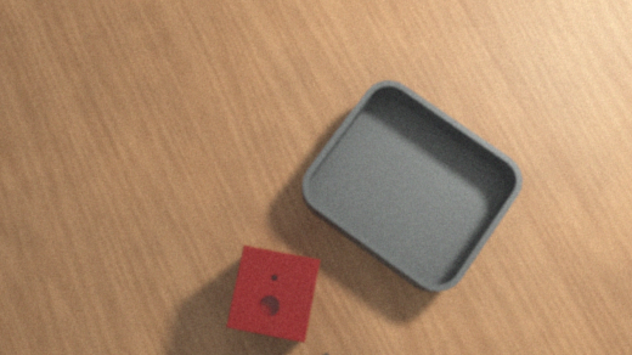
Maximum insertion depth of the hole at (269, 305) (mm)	6 millimetres
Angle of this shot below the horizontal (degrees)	77 deg
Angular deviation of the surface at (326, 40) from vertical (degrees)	90 deg
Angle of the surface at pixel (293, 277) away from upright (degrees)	90 deg
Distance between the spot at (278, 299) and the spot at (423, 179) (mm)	161 millimetres
